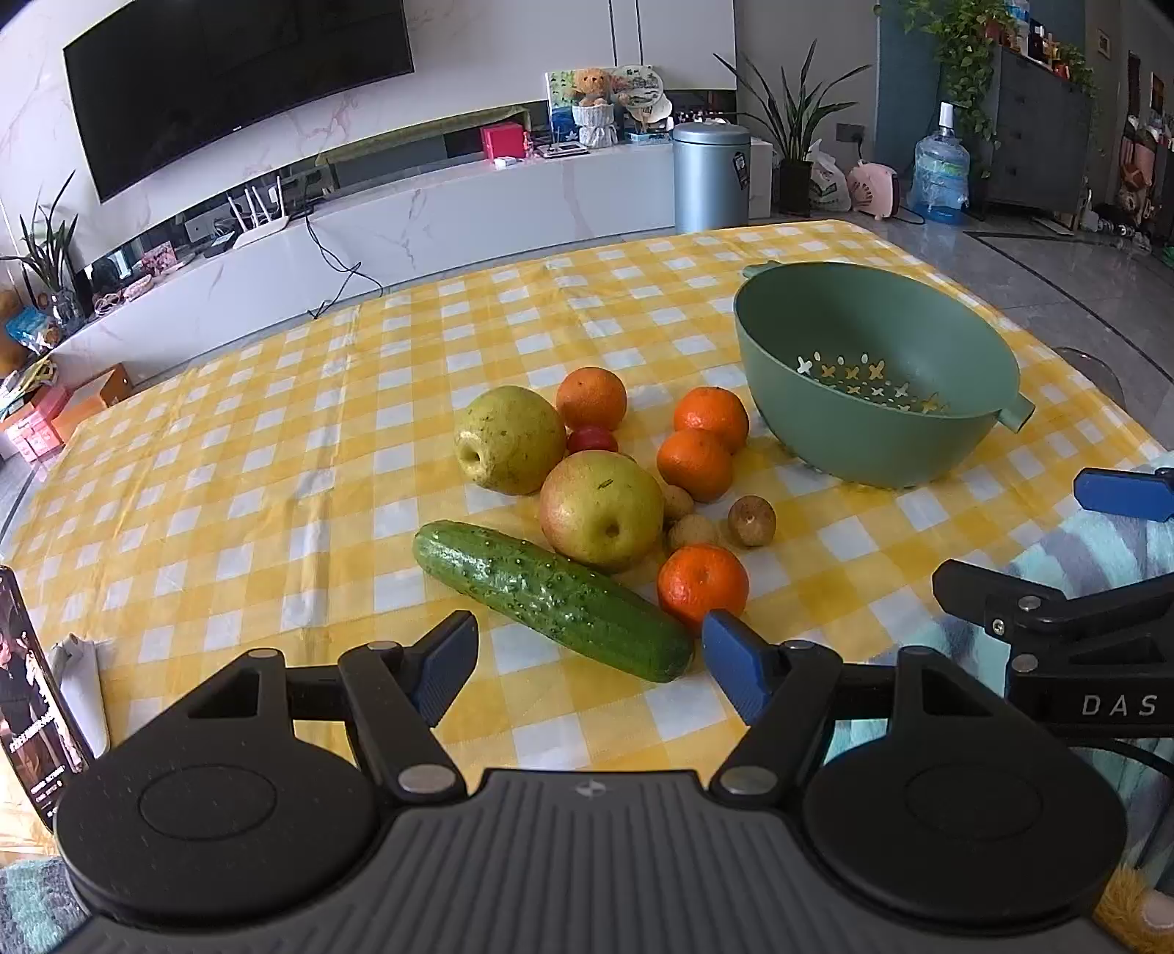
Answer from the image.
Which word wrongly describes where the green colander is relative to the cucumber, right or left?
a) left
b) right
a
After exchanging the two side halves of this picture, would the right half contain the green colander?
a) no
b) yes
a
